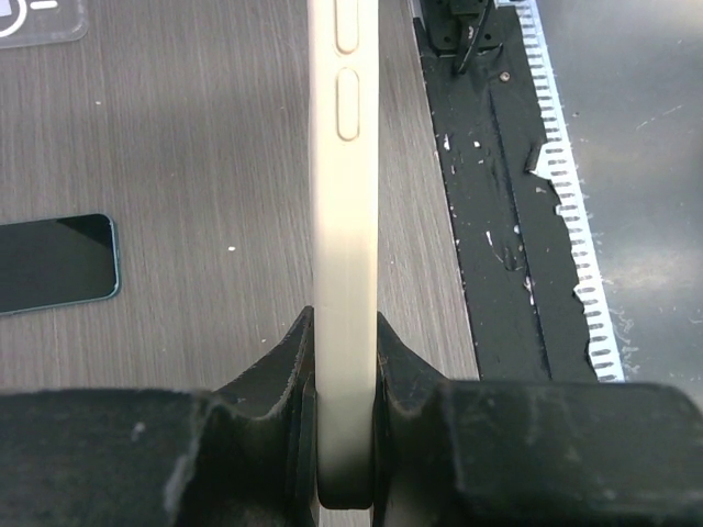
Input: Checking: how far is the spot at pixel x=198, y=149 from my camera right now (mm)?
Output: About 368 mm.
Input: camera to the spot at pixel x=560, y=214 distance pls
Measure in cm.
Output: About 38.8 cm.
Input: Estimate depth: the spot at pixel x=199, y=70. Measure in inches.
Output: About 15.0 in.
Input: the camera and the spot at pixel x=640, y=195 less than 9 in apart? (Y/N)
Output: N.
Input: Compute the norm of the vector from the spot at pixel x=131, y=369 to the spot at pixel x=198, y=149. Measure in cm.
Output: About 18.8 cm.
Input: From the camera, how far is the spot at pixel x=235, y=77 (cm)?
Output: About 38.2 cm.
